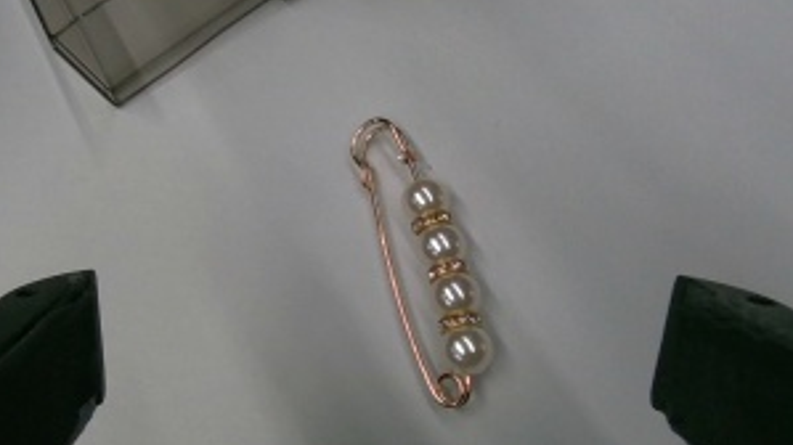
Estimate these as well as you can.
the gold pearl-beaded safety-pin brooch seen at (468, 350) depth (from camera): 12.9 centimetres
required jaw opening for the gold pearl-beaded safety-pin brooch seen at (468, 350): 1.9 centimetres
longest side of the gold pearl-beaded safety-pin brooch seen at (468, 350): 7.7 centimetres
